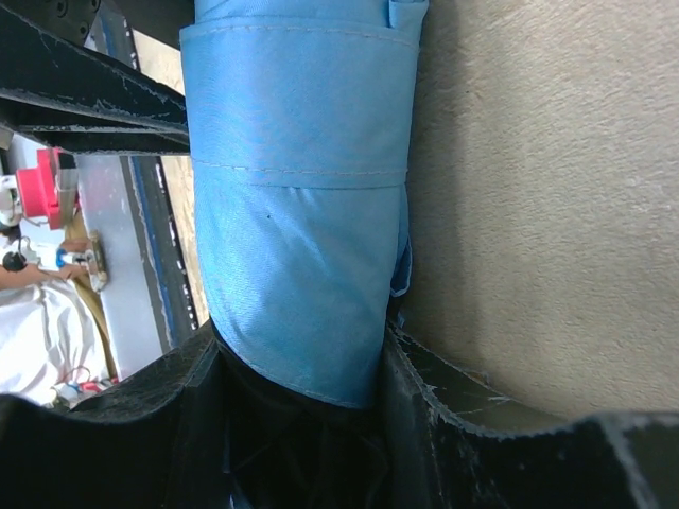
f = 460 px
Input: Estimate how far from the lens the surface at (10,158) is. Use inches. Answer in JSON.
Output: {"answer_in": 81.9}
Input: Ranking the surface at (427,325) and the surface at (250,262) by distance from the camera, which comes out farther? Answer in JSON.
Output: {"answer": "surface at (427,325)"}
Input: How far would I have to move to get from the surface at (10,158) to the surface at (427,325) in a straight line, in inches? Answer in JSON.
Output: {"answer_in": 100.5}
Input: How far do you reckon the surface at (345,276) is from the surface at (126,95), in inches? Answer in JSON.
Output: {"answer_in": 2.8}
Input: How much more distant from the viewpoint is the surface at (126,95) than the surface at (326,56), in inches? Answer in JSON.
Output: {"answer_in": 0.8}
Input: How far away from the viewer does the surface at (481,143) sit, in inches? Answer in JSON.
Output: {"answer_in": 4.2}
